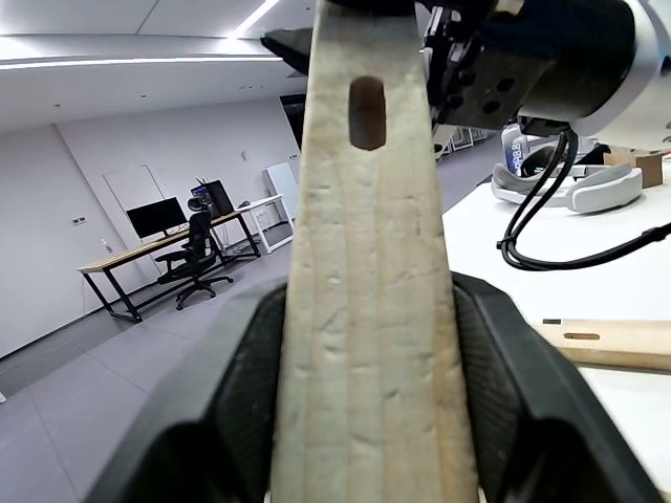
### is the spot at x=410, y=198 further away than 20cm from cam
no

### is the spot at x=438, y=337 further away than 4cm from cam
yes

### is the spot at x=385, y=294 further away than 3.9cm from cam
yes

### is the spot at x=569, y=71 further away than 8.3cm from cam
yes

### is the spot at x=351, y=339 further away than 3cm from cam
yes

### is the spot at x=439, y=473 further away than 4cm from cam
yes

